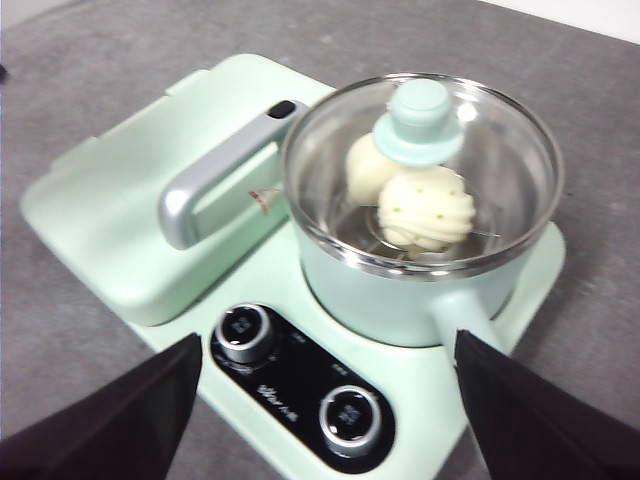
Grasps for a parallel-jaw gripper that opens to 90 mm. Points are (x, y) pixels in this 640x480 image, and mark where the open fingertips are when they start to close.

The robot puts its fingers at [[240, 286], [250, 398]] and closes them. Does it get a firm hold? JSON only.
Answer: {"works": true}

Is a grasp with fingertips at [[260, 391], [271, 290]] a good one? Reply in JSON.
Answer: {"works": false, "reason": "blocked"}

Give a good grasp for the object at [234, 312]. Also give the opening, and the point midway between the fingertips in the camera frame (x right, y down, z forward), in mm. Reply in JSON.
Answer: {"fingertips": [[232, 291], [262, 391]], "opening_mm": 75, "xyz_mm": [-53, 64, 292]}

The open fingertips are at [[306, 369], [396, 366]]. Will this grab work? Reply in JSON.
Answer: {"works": false, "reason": "misses"}

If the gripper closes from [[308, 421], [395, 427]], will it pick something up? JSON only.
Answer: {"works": true}

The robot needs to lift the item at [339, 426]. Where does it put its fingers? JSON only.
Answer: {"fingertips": [[303, 424], [401, 424]]}

